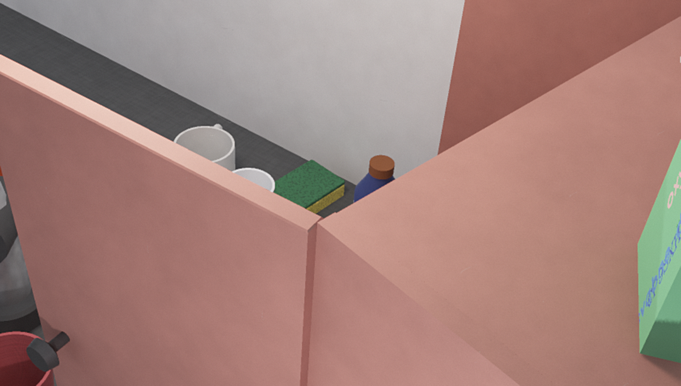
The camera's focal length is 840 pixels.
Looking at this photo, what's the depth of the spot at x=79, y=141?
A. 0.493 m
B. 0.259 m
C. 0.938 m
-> A.
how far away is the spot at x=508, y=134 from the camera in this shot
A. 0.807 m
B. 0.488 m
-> B.
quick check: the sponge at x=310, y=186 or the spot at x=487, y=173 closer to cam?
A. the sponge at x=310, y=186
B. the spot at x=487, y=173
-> B.
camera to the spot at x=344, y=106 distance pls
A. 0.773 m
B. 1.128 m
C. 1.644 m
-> B.
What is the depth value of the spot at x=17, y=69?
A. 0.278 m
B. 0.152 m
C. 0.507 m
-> C.
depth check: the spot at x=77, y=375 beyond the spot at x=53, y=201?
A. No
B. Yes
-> B.
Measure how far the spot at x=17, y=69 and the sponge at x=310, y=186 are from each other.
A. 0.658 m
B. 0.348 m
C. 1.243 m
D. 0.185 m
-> A.
